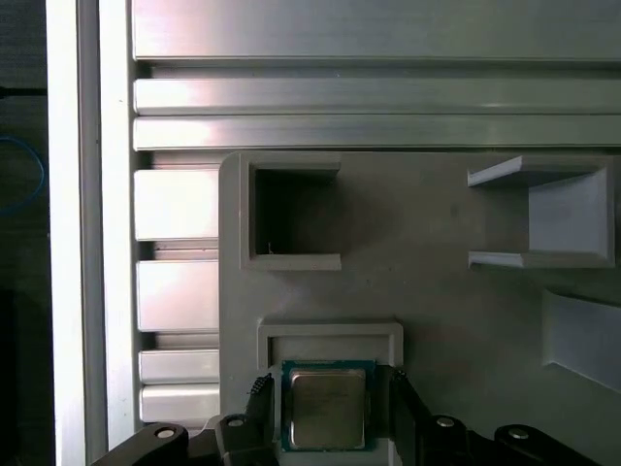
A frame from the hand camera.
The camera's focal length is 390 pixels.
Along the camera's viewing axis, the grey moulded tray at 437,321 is 16.6 centimeters out.
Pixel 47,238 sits 100.2 centimeters from the camera.
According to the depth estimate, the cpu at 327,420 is 15.1 centimeters from the camera.
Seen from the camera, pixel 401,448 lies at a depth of 12.7 centimeters.
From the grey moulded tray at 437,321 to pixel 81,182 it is 16.7 centimeters.
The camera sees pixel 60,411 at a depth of 16.7 centimeters.
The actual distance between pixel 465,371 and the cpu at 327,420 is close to 6.5 centimeters.
